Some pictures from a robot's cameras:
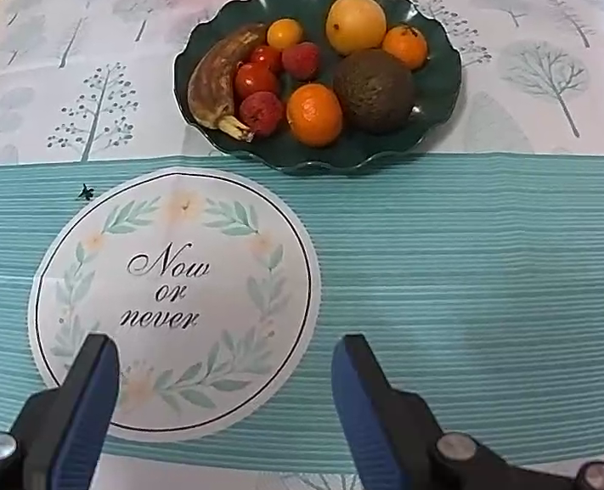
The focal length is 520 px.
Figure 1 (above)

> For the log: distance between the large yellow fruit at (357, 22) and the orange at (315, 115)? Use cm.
Just about 10.7 centimeters.
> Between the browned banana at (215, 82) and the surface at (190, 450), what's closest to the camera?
The surface at (190, 450) is closest.
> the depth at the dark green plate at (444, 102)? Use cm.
37.9 centimeters.
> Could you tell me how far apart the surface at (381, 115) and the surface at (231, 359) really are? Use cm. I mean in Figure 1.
roughly 19.4 centimeters
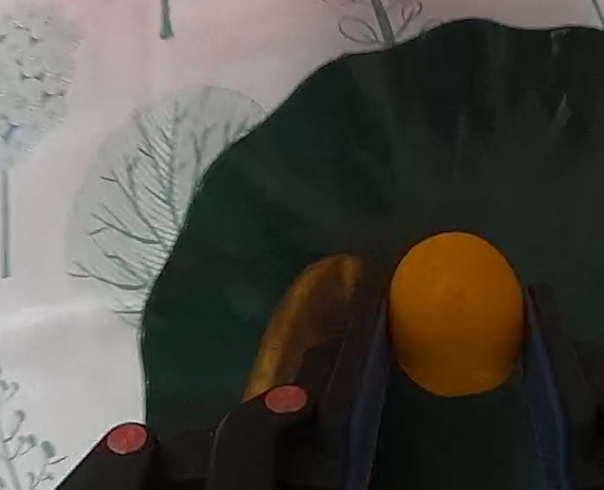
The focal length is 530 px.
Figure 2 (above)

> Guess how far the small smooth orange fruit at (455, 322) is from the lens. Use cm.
I'd estimate 10.6 centimeters.
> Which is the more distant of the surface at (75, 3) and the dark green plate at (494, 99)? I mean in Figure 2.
The more distant is the surface at (75, 3).
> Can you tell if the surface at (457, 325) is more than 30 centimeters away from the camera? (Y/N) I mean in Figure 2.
N
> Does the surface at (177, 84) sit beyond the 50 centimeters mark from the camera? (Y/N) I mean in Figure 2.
N
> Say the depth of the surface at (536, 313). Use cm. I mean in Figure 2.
It's roughly 10.1 centimeters from the lens.
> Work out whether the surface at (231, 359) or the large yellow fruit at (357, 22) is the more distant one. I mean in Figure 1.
It would be the large yellow fruit at (357, 22).
